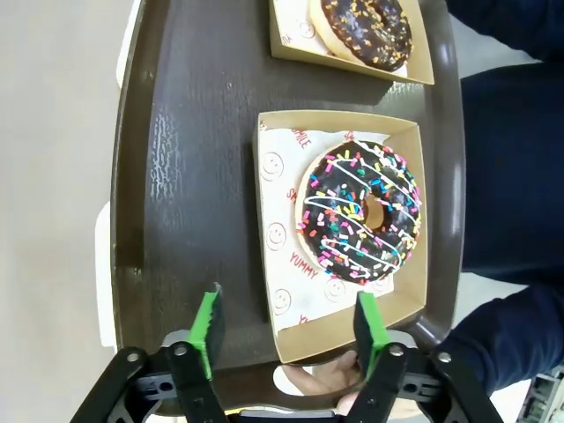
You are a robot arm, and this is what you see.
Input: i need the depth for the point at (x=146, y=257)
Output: 17.3 cm
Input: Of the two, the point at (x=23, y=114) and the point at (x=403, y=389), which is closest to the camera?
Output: The point at (x=403, y=389)
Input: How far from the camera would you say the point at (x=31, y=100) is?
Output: 28.5 cm
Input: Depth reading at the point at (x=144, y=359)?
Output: 8.9 cm
